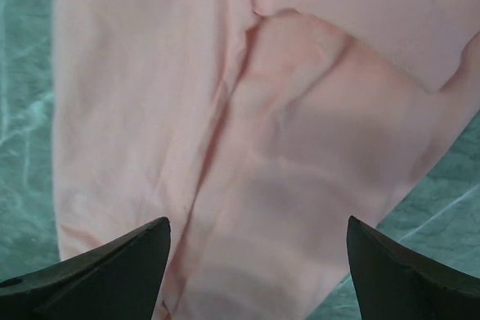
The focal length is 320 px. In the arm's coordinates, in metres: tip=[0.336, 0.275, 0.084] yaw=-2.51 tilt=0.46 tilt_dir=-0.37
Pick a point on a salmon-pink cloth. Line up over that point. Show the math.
Salmon-pink cloth: at (257, 118)
Going straight down, the gripper lands at: (286, 169)
Offset right in the picture ≈ -0.019 m
Offset up in the picture ≈ 0.032 m
Picture right, in the arm's axes = (cos(yaw), sin(yaw)) = (cos(-2.51), sin(-2.51)) = (-0.807, -0.590)
Picture up, in the arm's axes = (-sin(yaw), cos(yaw)) = (0.590, -0.807)
Move = offset right · picture right + offset up · picture up = -0.019 · (-0.807, -0.590) + 0.032 · (0.590, -0.807) = (0.034, -0.015) m
New position = tip + move = (0.336, 0.275) + (0.034, -0.015) = (0.370, 0.260) m
Distance to move = √(0.034² + (-0.015)²) = 0.037 m
Lined up before moving (within 0.02 m)? 0.037 ≥ 0.02, so no
